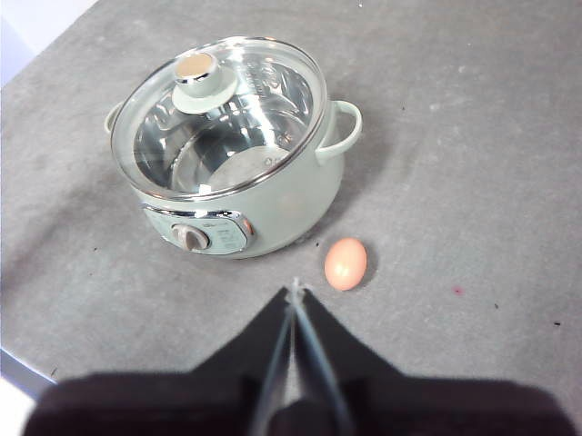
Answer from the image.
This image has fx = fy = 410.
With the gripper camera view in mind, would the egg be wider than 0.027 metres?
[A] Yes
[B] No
A
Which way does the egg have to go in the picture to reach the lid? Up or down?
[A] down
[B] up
B
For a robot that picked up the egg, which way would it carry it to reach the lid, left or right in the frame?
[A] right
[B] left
B
